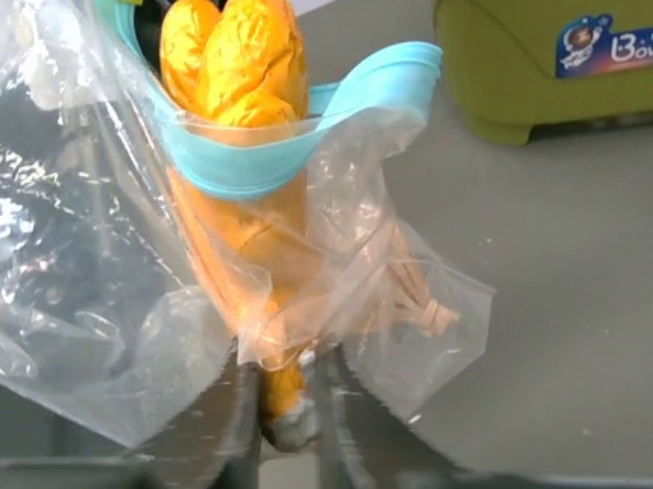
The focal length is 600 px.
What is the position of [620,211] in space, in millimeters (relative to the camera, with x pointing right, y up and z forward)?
(197, 22, 405)

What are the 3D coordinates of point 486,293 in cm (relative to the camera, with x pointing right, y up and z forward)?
(10.0, -3.1, 37.6)

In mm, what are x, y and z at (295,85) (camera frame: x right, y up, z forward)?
(-6, 31, 118)

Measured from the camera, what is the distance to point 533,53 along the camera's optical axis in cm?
40.2

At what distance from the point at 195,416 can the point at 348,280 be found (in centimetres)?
4.9

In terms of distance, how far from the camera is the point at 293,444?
0.396 ft

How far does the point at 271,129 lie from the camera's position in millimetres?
109

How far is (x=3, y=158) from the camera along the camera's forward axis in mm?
176

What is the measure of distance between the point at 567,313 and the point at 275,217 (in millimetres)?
292

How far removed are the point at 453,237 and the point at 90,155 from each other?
0.984 ft

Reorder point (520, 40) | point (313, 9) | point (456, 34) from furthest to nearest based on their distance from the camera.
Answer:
point (313, 9), point (456, 34), point (520, 40)

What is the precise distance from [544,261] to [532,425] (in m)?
0.12

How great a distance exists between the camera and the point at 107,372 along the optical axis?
0.17 meters

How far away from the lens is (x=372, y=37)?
2.148 ft

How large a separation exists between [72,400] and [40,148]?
74 millimetres

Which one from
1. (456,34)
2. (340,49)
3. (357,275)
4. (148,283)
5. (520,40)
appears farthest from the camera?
(340,49)

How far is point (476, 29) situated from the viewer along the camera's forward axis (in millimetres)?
405

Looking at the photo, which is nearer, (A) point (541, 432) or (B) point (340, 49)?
(A) point (541, 432)

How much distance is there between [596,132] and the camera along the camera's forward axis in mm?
463

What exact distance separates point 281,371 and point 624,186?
0.38 meters

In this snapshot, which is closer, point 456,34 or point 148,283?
point 148,283

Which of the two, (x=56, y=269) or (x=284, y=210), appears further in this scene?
(x=56, y=269)

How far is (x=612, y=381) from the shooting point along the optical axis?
32.4 cm
